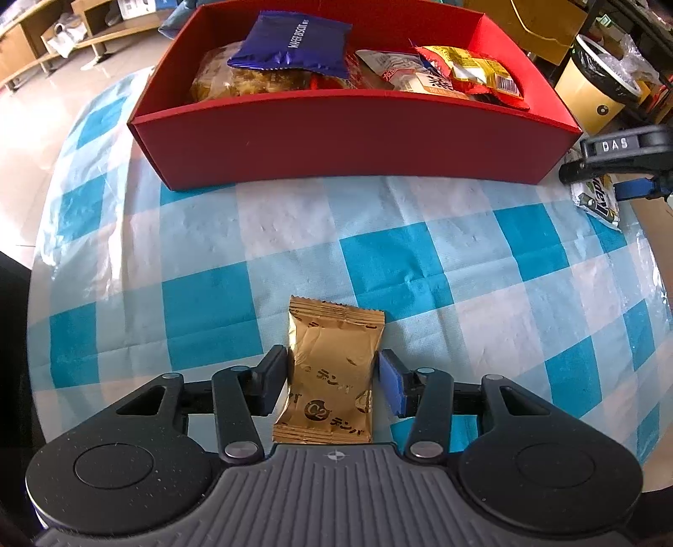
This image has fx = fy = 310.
(1) What's the range from the camera to the spot at column 202, row 257, in cm? Say it as you would aloud.
Solution: Seventeen centimetres
(2) Depth reading at the spot at column 404, row 55, in cm? Say it as you would aloud.
Solution: Twenty-four centimetres
(3) Depth estimate for the spot at column 420, row 177, please. I need it in cm. Say it as you would aloud.
Solution: Twenty centimetres
(4) How far away from the viewer does the spot at column 162, row 57 sit, in cm? Say it as you would aloud.
Solution: Fourteen centimetres
(5) The spot at column 271, row 107 is how far from the camera, in cm? Say it as you would aloud.
Solution: Thirteen centimetres
(6) Say the depth of the spot at column 474, row 131. I need it in cm. Say it as you would aloud.
Solution: Fifteen centimetres
(7) Report the depth value at the spot at column 182, row 263. I need it in cm. Say it as you would aloud.
Solution: Seventeen centimetres
